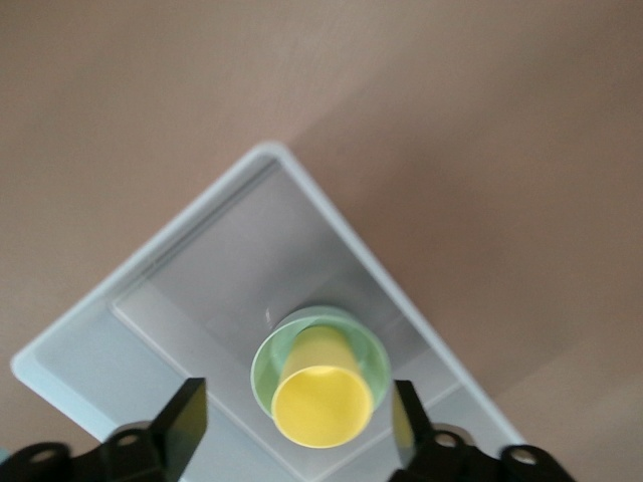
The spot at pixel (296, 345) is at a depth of 32 cm.
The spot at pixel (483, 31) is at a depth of 30 cm.
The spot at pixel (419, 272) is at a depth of 36 cm.
